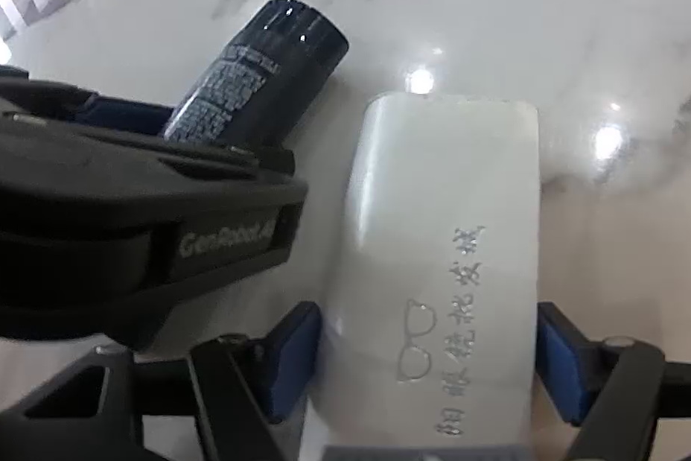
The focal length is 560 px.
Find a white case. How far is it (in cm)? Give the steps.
Location: (429, 305)
Opposite edges: (333, 283), (535, 298)
Apparent span = √((535 - 333)² + (298 - 283)²) = 203 px
Actual span ≈ 5.1 cm
Distance from the camera = focal length × actual span / apparent span = 560 × 5.1 / 203 = 14.1 cm
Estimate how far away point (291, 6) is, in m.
0.187
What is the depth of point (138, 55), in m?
0.224
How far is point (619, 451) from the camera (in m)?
0.066
